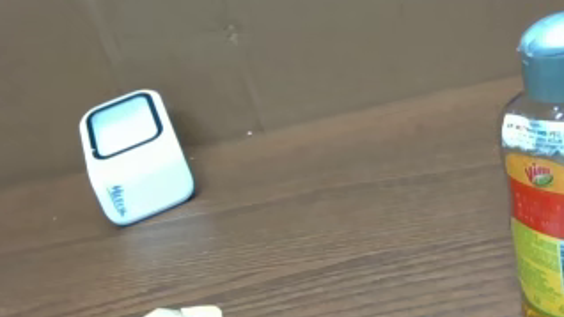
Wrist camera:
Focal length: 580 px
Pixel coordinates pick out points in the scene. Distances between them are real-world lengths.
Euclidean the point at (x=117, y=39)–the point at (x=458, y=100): 37 cm
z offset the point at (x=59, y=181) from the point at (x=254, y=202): 19 cm
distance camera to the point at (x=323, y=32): 59 cm
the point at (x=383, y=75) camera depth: 60 cm
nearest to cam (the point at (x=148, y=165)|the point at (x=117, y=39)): The point at (x=148, y=165)
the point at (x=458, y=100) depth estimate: 58 cm
